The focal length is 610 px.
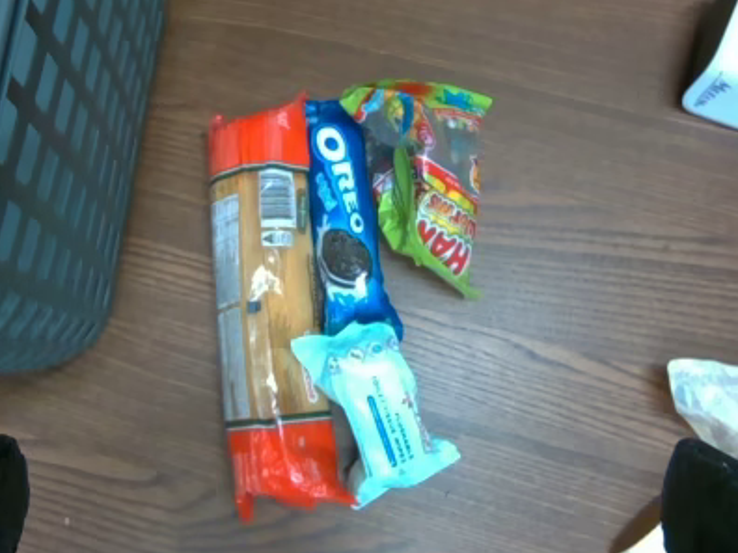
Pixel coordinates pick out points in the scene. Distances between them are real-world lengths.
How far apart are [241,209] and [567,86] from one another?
0.985 feet

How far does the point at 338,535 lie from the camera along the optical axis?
0.431m

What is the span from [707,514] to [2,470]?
0.317 ft

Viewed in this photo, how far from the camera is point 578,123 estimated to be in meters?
0.515

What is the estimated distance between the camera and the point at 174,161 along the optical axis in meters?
0.483

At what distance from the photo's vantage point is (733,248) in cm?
49.9

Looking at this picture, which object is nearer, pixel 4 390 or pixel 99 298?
pixel 99 298

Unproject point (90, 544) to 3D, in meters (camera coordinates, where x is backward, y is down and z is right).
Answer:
(-0.418, 0.188, -0.196)

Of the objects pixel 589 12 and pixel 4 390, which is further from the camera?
pixel 589 12

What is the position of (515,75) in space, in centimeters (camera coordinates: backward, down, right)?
(-52.2, -17.3, 12.5)

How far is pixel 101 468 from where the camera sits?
0.429m

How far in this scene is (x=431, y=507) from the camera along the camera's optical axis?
0.440 metres

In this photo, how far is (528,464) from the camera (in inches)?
17.75

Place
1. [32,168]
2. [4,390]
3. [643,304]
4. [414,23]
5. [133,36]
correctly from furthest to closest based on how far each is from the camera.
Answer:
[414,23], [643,304], [4,390], [133,36], [32,168]

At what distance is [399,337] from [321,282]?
0.070 m

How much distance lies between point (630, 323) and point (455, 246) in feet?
0.505

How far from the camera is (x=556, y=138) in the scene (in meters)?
0.511

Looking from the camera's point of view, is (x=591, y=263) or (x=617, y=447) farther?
(x=591, y=263)

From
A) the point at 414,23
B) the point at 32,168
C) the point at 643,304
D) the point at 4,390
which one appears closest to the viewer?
the point at 32,168

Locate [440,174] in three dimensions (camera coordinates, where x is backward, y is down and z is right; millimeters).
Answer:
(-424, -72, 50)

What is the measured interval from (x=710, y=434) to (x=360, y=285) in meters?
0.266

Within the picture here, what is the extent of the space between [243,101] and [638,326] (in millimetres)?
365

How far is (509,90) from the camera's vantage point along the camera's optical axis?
518 millimetres
